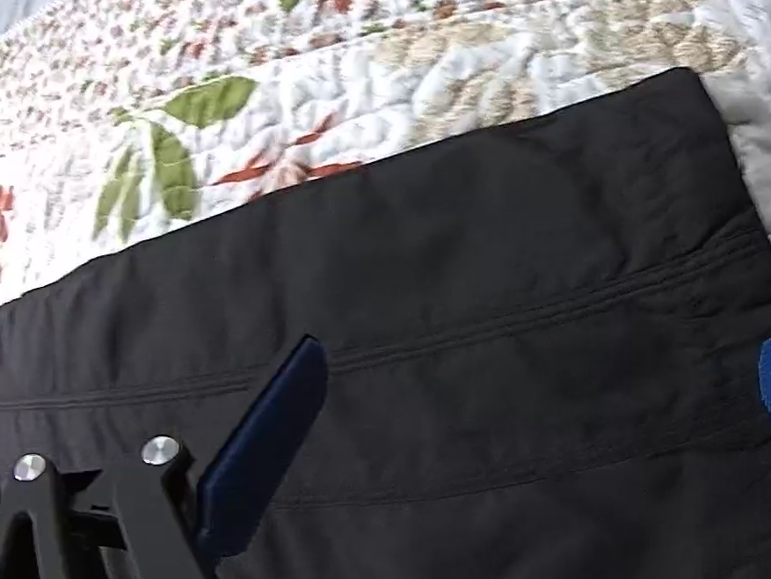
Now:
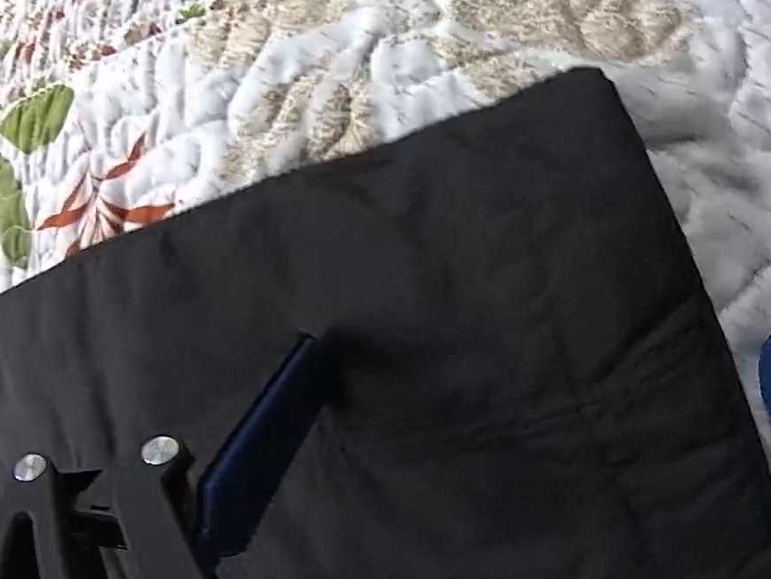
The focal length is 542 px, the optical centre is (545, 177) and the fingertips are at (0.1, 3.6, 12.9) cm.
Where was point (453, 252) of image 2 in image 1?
[603, 172]
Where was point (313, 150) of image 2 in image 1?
[486, 122]
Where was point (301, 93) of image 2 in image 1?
[476, 86]
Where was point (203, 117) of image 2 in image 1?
[391, 101]
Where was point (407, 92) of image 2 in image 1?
[557, 87]
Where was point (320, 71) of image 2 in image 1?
[491, 72]
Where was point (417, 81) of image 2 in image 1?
[564, 81]
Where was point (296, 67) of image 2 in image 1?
[472, 69]
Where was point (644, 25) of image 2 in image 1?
[715, 51]
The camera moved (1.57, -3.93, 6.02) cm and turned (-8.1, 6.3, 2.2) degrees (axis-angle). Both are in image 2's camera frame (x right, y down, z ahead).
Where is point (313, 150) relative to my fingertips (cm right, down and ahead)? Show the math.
Match in image 1: (486, 122)
Lens distortion: too large to triangulate
Estimated depth ≈ 13.5 cm
Right of the camera ≈ -6.2 cm
Down from the camera ≈ -0.7 cm
From the fingertips = (right, down, depth) − fingertips = (-6.2, -0.7, 13.5) − (0.1, 3.6, 12.9) = (-6.3, -4.3, 0.6) cm
Would the fingertips close on that exact spot? no
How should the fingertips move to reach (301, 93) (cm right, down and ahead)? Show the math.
Match in image 1: (476, 86)
Lens distortion: too large to triangulate
Estimated depth ≈ 13.8 cm
Right of the camera ≈ -6.8 cm
Down from the camera ≈ -2.3 cm
From the fingertips = (right, down, depth) − fingertips = (-6.8, -2.3, 13.8) − (0.1, 3.6, 12.9) = (-6.9, -5.9, 0.9) cm
Would the fingertips close on that exact spot? no
